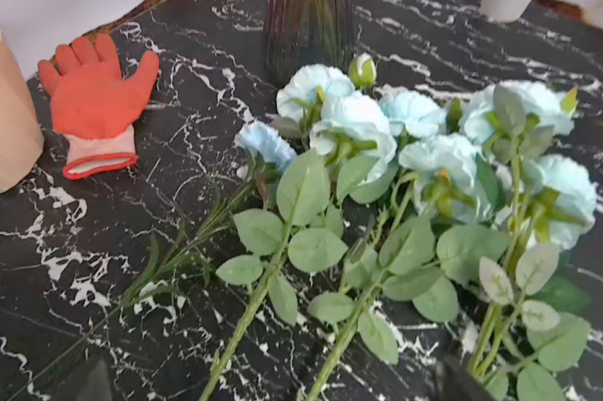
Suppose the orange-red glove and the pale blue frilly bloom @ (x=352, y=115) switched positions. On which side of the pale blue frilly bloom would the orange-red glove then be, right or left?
right
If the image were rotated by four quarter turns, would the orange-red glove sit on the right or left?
left
